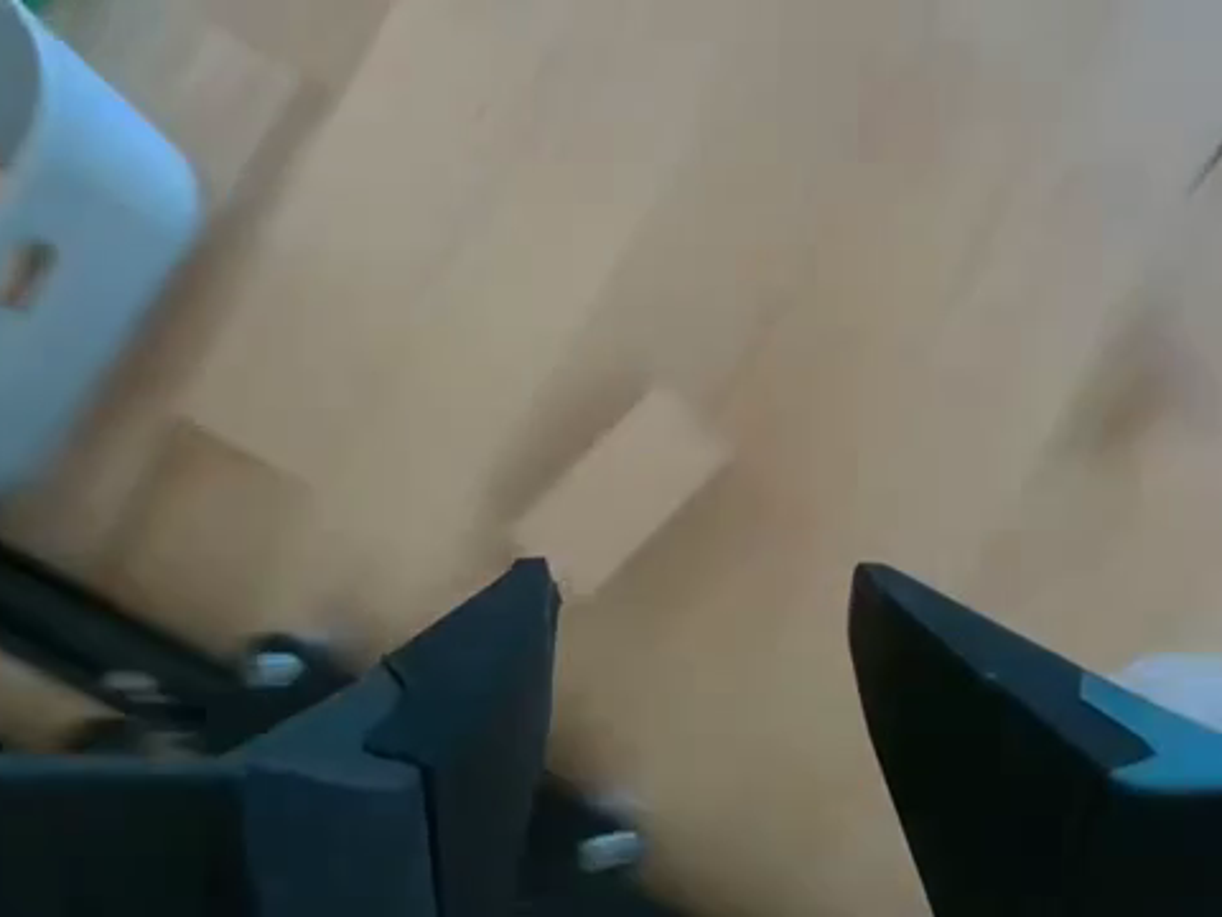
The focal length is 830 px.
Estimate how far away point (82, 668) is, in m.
0.227
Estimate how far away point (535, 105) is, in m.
0.242
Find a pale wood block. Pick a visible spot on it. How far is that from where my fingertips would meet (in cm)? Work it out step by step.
Where the fingertips would meet: pixel (697, 612), depth ~ 11.0 cm
Pale wood block: pixel (655, 457), depth ~ 24.7 cm
Forward = object depth - fingertip depth = 24.7 - 11.0 = 13.7 cm
Right of the fingertips ~ 0.0 cm
Down from the fingertips ~ -2.2 cm
Total distance = sqrt(forward**2 + right**2 + down**2) = sqrt(13.7**2 + 0.0**2 + (-2.2)**2) = 13.9 cm
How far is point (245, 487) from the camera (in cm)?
24.3
